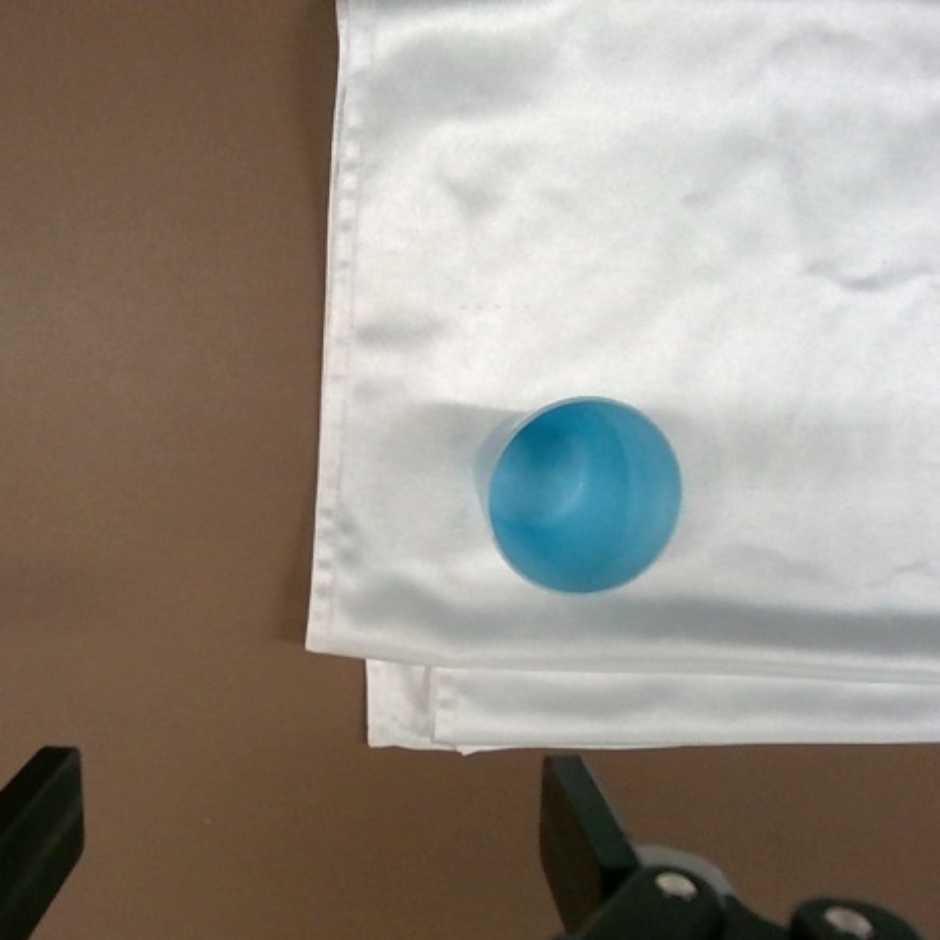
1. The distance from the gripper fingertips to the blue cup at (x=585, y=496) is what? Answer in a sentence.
The gap between the jaw tips and the blue cup at (x=585, y=496) is about 9.7 inches.
